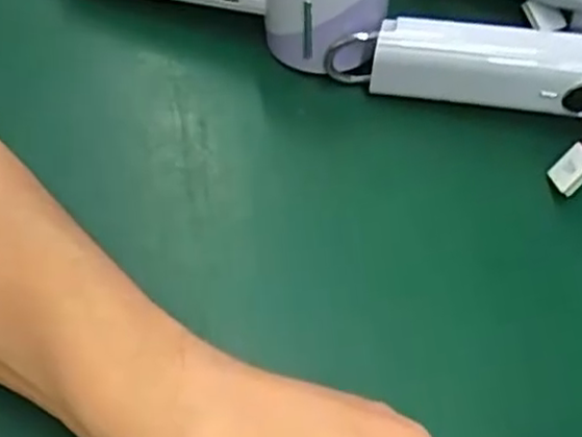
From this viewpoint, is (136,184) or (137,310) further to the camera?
(136,184)

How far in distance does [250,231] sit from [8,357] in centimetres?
13.9

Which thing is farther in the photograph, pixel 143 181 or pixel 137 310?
pixel 143 181

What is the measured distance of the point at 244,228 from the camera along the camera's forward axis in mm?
342

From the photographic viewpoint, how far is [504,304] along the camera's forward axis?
1.130ft

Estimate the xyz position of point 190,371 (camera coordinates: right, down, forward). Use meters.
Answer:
(-0.030, 0.044, 0.215)

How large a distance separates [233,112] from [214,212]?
0.057 metres

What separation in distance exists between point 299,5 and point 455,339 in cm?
16.9

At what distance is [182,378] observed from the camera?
0.697 feet

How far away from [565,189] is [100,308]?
0.754 feet

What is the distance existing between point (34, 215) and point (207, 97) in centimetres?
14.8

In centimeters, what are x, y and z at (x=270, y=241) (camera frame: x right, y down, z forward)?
(-1.0, 1.0, 34.3)

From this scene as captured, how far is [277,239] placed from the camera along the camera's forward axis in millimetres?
343

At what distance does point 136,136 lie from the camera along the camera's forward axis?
0.361 meters

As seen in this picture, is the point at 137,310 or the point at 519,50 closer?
the point at 137,310

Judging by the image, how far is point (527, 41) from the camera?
0.358 metres

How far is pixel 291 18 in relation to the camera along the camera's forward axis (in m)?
0.358

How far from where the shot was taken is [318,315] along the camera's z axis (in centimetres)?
34.2

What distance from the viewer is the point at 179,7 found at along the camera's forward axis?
1.274ft

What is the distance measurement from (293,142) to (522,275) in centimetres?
12.2

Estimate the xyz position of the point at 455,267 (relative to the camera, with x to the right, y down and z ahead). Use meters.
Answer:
(0.074, 0.022, 0.345)
